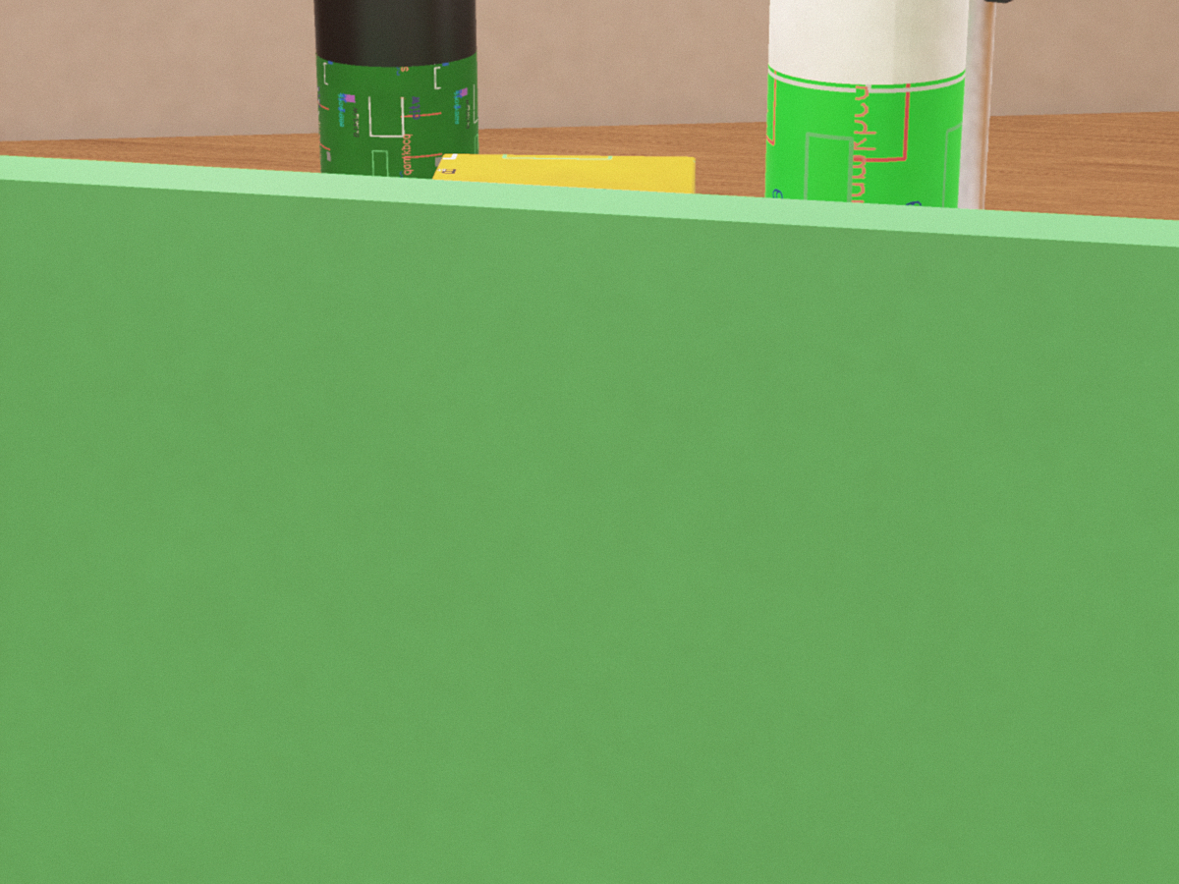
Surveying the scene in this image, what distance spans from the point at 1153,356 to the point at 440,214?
0.15 metres

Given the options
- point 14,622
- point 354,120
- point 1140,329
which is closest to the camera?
point 1140,329

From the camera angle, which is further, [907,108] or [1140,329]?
[907,108]

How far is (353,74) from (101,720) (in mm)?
587

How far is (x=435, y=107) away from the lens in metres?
1.10

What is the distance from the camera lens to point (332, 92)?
3.628ft

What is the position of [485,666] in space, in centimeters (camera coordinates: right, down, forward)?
(-2.3, 5.0, 52.9)

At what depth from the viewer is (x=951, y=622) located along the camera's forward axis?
1.641 feet

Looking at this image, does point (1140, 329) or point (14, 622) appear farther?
point (14, 622)

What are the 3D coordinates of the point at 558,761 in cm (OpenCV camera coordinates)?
(-0.7, 7.2, 53.3)

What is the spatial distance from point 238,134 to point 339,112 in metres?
3.42

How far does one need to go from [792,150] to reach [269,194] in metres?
0.58

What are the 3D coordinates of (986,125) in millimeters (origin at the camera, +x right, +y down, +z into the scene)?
(207, -165, 1236)

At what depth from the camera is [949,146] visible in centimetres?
105.6

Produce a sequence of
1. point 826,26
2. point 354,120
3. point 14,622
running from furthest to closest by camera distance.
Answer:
point 354,120
point 826,26
point 14,622

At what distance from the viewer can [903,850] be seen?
20.52 inches

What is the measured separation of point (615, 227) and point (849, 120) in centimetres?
56.7

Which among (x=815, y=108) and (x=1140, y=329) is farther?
(x=815, y=108)

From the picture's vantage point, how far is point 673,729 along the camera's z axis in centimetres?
52.4

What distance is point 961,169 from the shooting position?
48.52 inches

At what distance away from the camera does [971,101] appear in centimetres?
122.1

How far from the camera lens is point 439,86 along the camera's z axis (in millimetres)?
1099

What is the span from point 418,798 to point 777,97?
57.8 cm
